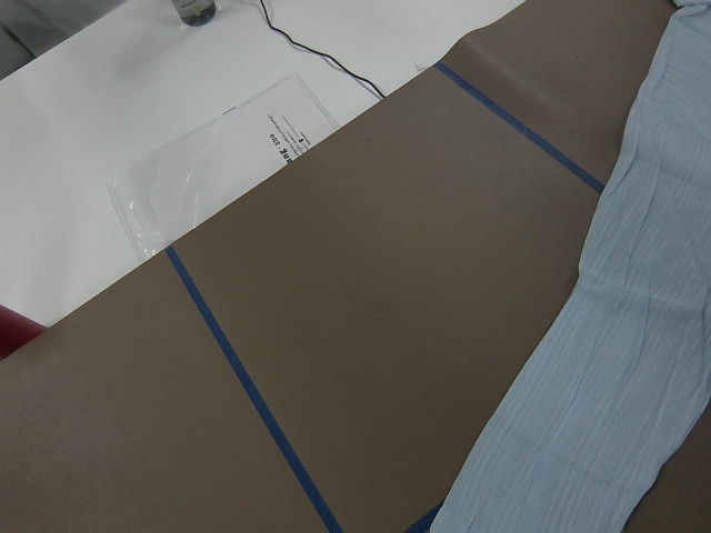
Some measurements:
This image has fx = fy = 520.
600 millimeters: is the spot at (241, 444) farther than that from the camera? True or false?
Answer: false
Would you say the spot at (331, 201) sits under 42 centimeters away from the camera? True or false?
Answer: false
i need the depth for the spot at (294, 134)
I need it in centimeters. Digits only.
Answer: 78.2
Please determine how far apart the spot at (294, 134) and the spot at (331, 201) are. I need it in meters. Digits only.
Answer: 0.241
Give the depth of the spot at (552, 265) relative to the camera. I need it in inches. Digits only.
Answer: 19.7
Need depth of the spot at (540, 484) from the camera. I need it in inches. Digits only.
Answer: 16.4
